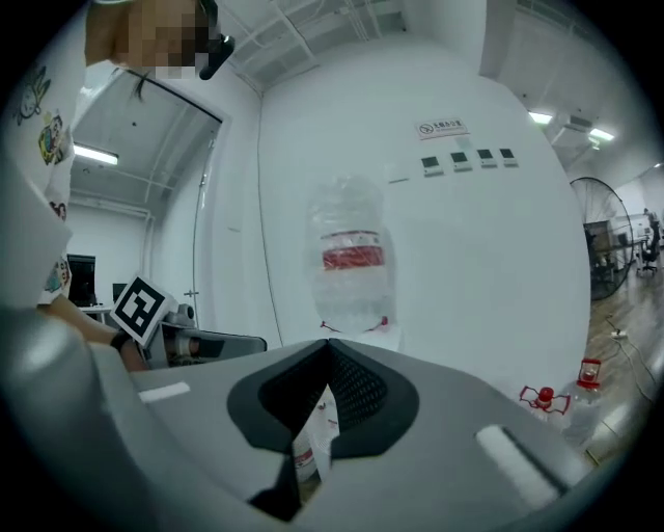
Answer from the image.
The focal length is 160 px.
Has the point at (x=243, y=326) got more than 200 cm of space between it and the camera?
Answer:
no
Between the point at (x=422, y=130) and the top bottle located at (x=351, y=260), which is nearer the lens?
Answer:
the top bottle located at (x=351, y=260)
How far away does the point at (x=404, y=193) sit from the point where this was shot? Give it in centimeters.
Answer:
around 59.8 cm
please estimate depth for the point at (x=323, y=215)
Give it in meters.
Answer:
around 0.449 m
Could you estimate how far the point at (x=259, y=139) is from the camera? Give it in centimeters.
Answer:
around 103.1 cm
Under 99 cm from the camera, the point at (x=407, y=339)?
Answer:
yes
